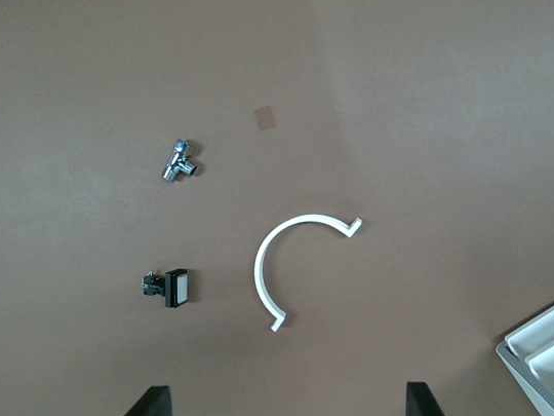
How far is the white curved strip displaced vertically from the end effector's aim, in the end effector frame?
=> Up 5.9 centimeters
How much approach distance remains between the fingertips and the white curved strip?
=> 39.5 centimeters
